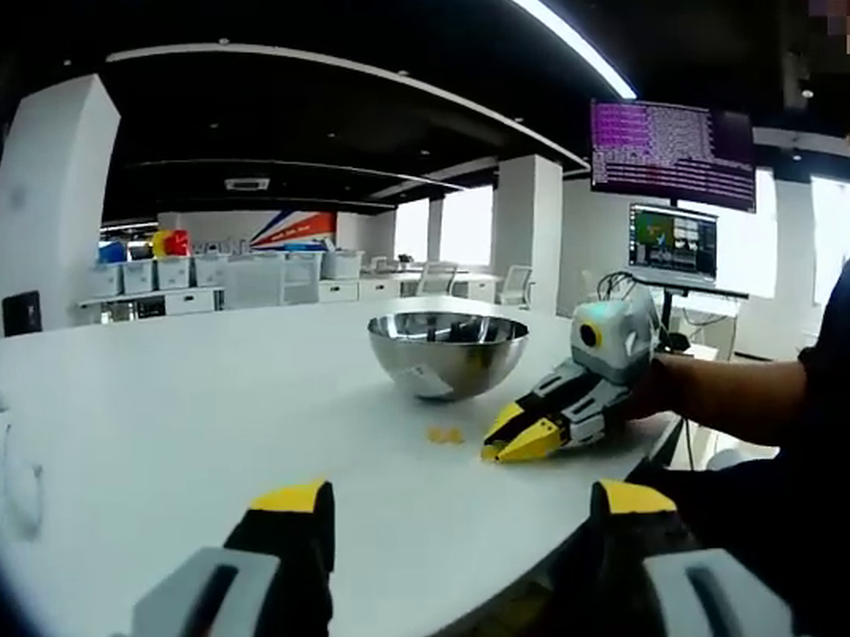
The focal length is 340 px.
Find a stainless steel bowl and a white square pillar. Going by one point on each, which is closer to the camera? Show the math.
Stainless steel bowl: at (440, 355), depth ~ 32.4 cm
White square pillar: at (528, 196), depth ~ 453.5 cm
Comparison: 32.4 < 453.5
Answer: stainless steel bowl
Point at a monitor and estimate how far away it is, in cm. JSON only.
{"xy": [663, 151], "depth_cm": 86.5}
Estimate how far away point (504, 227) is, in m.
4.890
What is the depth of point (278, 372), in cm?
45.2
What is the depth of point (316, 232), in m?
6.329
